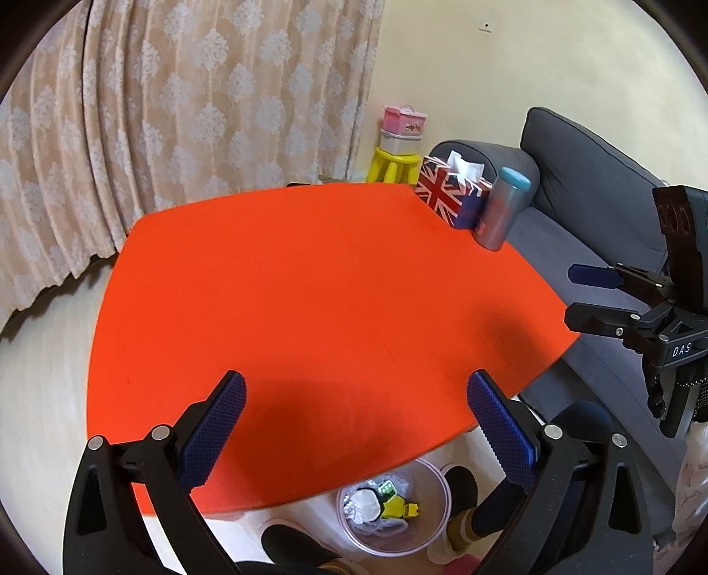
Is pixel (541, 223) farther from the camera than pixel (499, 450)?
Yep.
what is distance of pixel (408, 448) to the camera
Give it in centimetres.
Seen from the camera, pixel (408, 448) lies at a depth of 21.8cm.
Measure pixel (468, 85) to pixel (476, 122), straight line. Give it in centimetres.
distance from pixel (468, 85) to pixel (476, 122) is roughly 24.0cm
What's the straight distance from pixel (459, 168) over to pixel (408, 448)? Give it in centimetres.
The distance of pixel (459, 168) from pixel (408, 448) is about 52.6cm.
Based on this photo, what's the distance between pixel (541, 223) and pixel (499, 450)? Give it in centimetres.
The segment joining pixel (541, 223) and pixel (499, 450) has a length of 98.1cm.
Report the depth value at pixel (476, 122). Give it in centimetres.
The distance from the camera to pixel (476, 122) is 118.6cm.
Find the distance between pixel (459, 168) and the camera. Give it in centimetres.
The depth at pixel (459, 168) is 49.8cm.
